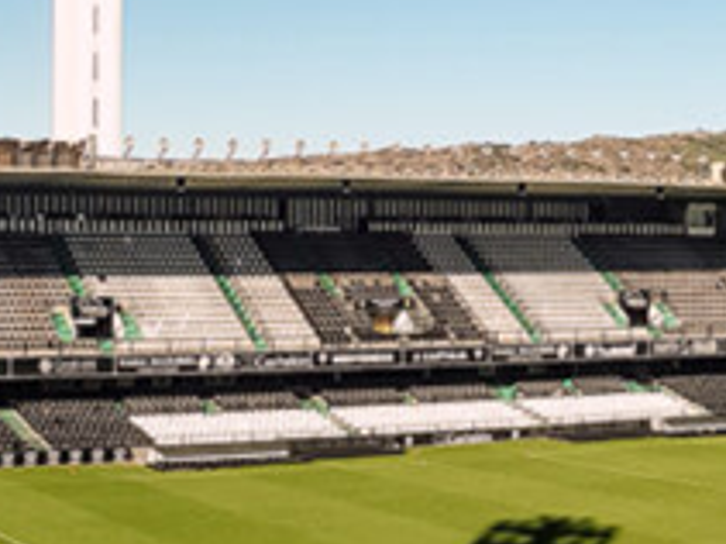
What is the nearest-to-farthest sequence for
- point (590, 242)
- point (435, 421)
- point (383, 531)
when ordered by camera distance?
1. point (383, 531)
2. point (435, 421)
3. point (590, 242)

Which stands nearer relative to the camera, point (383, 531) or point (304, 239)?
point (383, 531)

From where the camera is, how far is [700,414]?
182 ft

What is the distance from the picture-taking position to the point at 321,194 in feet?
202

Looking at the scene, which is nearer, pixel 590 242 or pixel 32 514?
pixel 32 514

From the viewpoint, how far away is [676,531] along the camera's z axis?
36.4 meters

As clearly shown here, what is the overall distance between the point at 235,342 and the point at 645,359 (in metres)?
13.0

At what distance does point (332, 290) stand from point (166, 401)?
25.1 ft

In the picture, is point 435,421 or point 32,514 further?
point 435,421

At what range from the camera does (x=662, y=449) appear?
5035cm

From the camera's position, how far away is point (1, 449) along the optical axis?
1910 inches

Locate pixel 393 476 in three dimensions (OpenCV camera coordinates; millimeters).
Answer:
(813, 4776, 45051)

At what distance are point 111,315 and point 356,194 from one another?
435 inches

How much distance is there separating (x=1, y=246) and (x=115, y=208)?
12.2 ft

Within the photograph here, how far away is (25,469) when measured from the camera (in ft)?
156

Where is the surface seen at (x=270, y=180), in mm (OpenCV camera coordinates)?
(-2570, -2688, 57132)

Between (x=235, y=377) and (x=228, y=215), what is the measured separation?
8.28 meters

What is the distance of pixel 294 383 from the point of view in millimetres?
54791

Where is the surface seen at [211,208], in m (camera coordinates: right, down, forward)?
(-4.46, -1.98, 60.27)

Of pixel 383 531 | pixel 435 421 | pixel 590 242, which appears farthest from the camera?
pixel 590 242

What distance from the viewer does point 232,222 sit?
60.6m

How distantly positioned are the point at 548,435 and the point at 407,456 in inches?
208

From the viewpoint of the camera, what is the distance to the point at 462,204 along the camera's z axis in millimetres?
63969
